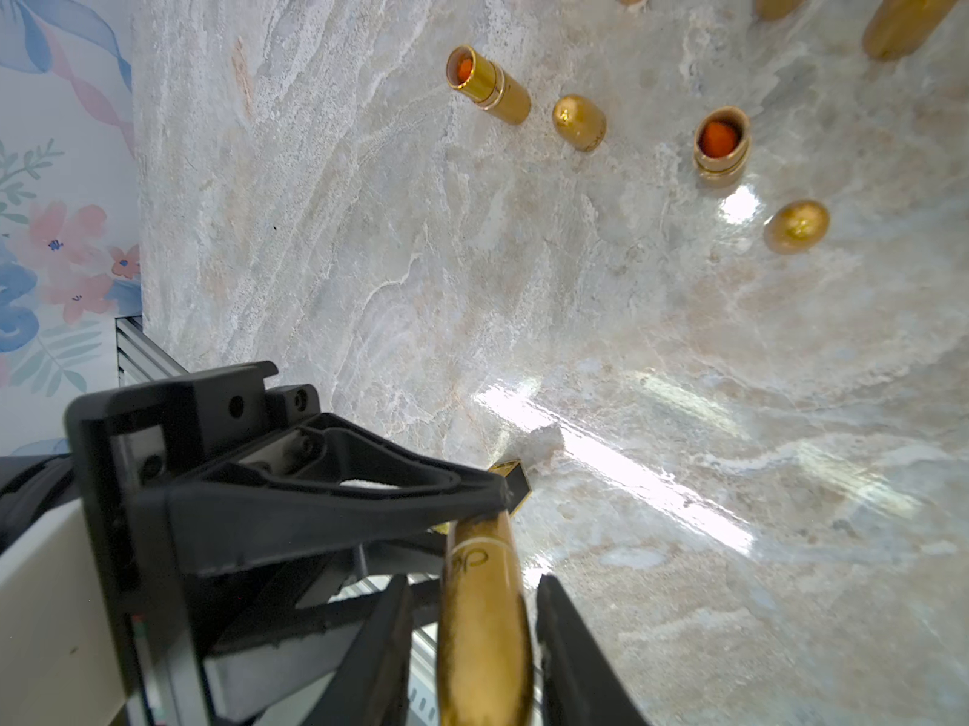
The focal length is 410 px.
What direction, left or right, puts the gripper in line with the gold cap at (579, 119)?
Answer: right
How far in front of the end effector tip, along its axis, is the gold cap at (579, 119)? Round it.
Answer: 0.15m
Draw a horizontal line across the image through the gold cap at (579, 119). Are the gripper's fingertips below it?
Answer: yes
